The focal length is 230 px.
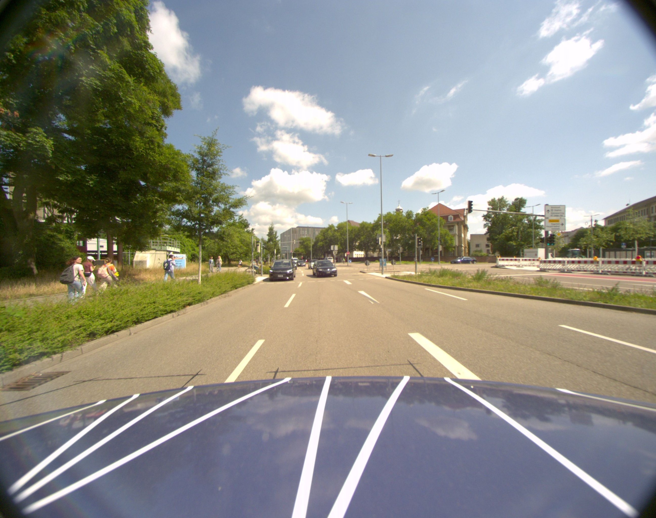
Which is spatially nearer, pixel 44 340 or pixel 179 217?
pixel 44 340

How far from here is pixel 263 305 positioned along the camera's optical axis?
8.83 m

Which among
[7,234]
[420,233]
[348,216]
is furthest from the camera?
[420,233]

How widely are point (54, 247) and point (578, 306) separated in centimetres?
3062

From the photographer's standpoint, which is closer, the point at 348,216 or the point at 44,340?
the point at 44,340

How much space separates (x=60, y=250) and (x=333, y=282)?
2721 cm

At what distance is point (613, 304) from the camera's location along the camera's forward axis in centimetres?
648

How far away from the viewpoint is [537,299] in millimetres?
7456

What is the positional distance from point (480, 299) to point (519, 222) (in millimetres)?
86930

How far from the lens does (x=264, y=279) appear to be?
19419 mm

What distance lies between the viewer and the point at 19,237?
42.9 ft

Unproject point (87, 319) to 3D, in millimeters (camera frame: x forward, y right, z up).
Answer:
(4776, -5014, -1189)

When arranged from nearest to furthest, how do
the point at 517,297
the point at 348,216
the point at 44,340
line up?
the point at 44,340
the point at 517,297
the point at 348,216

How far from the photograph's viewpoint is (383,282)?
568 inches

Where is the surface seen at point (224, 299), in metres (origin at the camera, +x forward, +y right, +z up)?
(10.03, -4.54, -1.67)

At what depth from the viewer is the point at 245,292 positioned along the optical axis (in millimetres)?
12203

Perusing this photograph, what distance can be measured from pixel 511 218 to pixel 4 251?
100119 millimetres

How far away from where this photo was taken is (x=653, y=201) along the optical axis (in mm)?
75915

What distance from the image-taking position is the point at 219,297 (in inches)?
396

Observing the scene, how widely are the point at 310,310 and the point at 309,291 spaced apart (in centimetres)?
438

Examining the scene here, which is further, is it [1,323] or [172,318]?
[172,318]

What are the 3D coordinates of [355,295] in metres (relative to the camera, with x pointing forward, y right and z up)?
(10.04, 1.16, -1.50)

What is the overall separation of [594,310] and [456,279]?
24.9 feet
